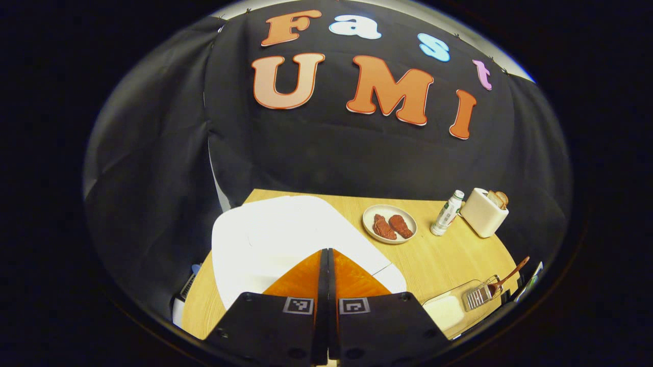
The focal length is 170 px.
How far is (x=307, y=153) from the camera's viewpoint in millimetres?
650

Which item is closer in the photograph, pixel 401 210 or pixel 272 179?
pixel 401 210

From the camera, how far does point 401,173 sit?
683 mm

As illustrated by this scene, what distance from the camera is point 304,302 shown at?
0.197 feet

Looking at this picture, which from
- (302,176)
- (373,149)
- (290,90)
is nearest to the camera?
(290,90)

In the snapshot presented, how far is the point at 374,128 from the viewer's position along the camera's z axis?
0.584 meters

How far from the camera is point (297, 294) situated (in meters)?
0.073

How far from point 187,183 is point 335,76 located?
2.569 ft

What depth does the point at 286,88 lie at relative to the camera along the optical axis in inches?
19.83

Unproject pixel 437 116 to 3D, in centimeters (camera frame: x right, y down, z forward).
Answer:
(48.5, -33.1, 53.1)

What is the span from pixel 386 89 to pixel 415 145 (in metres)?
0.292

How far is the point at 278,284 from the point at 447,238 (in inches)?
24.41

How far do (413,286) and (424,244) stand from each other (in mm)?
187

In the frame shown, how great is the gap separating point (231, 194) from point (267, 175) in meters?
0.281

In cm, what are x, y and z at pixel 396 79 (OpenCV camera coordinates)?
(27.2, -45.8, 46.5)

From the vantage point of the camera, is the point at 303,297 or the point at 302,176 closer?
the point at 303,297

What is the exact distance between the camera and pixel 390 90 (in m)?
0.493

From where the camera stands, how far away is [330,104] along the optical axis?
538mm

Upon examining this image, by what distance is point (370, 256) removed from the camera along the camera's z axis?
0.180 m

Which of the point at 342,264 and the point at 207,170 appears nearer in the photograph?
the point at 342,264

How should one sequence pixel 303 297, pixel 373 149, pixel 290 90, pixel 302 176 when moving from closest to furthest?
pixel 303 297 < pixel 290 90 < pixel 373 149 < pixel 302 176

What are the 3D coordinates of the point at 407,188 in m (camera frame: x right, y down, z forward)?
(0.397, 0.025, 0.727)

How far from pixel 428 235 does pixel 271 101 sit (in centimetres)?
81.6
